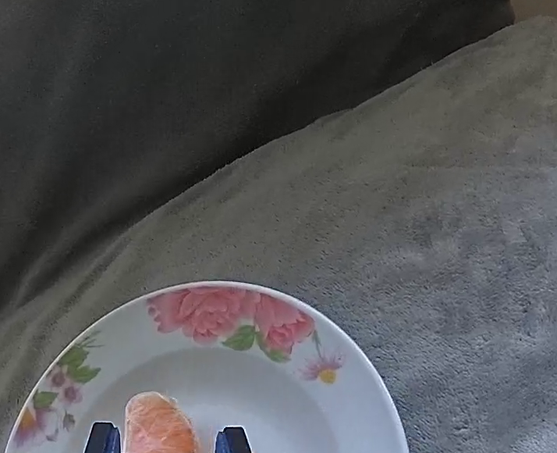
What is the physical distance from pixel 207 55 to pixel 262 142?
0.07m

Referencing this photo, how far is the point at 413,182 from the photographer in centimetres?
23.5

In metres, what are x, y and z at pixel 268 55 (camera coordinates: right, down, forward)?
(-0.002, -0.099, 0.269)

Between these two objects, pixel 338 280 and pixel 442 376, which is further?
pixel 338 280

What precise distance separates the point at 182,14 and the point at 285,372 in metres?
0.18

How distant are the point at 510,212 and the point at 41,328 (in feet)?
0.87

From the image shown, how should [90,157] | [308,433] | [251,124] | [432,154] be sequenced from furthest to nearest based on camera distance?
1. [251,124]
2. [90,157]
3. [432,154]
4. [308,433]

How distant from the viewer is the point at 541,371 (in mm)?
162

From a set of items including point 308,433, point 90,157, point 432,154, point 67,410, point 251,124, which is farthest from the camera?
point 251,124

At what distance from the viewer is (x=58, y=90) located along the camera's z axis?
0.23 m

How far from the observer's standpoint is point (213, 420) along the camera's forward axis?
192 millimetres

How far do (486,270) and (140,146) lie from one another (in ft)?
0.66

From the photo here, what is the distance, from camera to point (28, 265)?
298 millimetres

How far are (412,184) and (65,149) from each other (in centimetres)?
19.1

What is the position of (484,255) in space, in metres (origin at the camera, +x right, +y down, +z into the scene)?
(0.092, 0.009, 0.201)

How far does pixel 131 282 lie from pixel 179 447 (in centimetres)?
11.0

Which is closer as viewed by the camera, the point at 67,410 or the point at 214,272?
the point at 67,410

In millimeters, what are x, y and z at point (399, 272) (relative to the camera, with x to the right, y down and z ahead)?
(54, 18, 210)

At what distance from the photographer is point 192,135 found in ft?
0.93

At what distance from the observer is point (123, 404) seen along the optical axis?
0.656 ft

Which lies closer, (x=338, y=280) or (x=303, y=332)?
(x=303, y=332)

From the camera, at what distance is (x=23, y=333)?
262mm

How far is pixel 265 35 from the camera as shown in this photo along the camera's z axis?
0.26m
